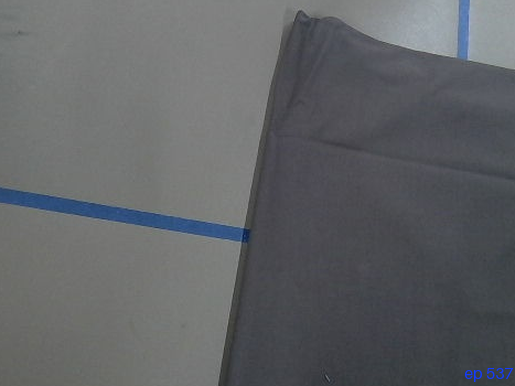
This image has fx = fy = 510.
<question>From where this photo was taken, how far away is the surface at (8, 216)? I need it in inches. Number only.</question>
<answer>13.9</answer>
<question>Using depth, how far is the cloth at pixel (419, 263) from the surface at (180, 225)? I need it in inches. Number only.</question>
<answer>7.2</answer>
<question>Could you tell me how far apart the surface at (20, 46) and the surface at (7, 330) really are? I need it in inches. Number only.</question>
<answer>7.9</answer>
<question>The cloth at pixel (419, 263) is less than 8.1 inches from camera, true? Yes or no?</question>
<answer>No.</answer>
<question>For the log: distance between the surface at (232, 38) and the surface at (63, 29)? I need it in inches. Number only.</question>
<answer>5.0</answer>
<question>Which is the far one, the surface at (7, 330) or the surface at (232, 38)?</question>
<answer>surface at (232, 38)</answer>
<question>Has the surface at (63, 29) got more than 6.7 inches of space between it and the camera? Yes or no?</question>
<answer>Yes.</answer>
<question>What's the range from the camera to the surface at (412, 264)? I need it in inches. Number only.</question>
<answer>15.2</answer>
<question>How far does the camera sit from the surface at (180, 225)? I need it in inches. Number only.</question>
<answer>14.5</answer>
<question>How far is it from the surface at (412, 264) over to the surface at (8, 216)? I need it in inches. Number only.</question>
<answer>11.4</answer>
